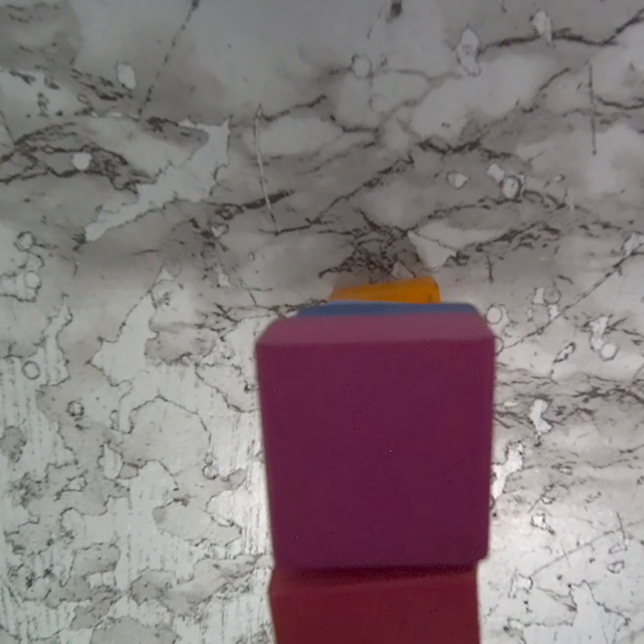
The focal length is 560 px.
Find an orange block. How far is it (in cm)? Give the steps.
Position in the image: (421, 285)
Opposite edges: (334, 290), (439, 290)
Apparent size = 439 - 334 = 105 px
Actual size ≈ 2.9 cm
Distance from the camera = focal length * actual size / apparent size = 560 * 2.9 / 105 = 15.5 cm
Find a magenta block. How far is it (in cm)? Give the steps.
Position in the image: (371, 387)
Opposite edges: (264, 445), (491, 438)
Apparent size = sqrt((491 - 264)^2 + (445 - 438)^2) = 227 px
Actual size ≈ 2.9 cm
Distance from the camera = focal length * actual size / apparent size = 560 * 2.9 / 227 = 7.2 cm
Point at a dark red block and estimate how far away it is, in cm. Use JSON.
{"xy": [377, 635], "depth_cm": 7.9}
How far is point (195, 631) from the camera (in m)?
0.189
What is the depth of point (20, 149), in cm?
14.7
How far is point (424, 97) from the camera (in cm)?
14.3
